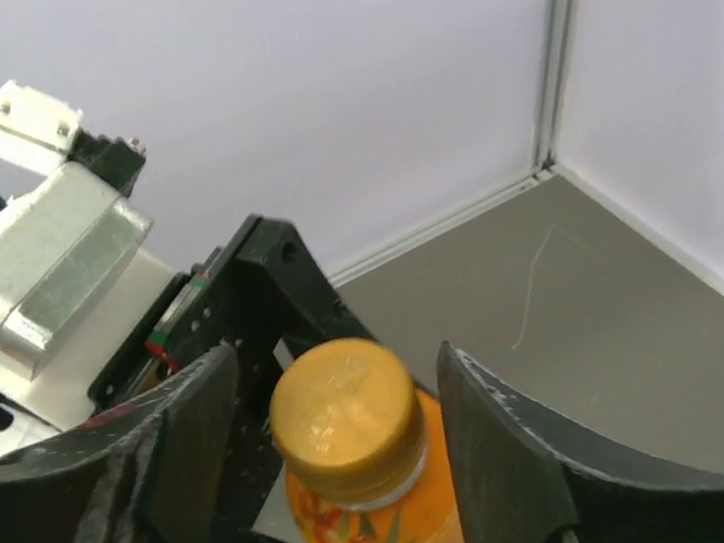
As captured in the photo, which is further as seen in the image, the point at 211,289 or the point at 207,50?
the point at 207,50

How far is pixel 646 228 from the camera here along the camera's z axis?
793mm

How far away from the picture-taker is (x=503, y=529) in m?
0.093

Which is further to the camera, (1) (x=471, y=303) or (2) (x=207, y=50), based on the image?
(1) (x=471, y=303)

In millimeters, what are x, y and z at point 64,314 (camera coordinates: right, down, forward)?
(-61, 9, 104)

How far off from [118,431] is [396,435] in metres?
0.063

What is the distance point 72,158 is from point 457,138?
77.1cm

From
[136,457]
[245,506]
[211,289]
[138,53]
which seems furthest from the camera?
[138,53]

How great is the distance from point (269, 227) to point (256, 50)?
19.73 inches

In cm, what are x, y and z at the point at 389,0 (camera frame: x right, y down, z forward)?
(3.4, -33.3, 64.5)

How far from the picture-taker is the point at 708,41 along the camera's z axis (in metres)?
0.607

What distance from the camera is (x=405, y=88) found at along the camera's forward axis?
73.6 centimetres

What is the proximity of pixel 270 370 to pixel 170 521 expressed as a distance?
105mm

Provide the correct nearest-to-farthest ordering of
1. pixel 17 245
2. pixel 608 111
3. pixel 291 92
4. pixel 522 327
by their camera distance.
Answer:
pixel 17 245
pixel 291 92
pixel 522 327
pixel 608 111

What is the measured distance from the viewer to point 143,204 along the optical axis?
660 millimetres

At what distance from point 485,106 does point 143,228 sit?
78.9cm

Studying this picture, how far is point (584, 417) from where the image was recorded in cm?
61.8

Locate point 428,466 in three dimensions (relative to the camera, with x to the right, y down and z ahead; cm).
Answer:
(1.9, 5.6, 14.6)

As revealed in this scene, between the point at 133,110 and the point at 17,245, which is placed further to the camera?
the point at 133,110

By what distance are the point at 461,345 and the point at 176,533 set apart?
63.7 centimetres

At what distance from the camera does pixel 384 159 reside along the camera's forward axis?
0.800 metres

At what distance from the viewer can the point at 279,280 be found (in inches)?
6.82

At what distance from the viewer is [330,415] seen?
129 millimetres
